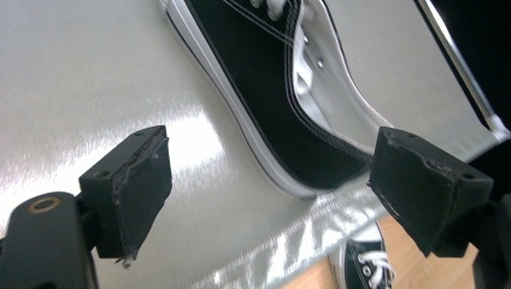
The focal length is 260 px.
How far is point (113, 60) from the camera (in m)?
0.350
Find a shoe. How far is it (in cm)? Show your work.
Location: (363, 270)
Opposite edges: (332, 273), (386, 254)
Span in the image = sqrt((386 - 332)**2 + (273 - 254)**2) = 57 px
Real span ~ 7.9 cm
Distance from the camera = focal length * real span / span in the image = 260 * 7.9 / 57 = 36.0 cm
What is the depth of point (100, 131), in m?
0.322
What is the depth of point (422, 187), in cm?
7.8
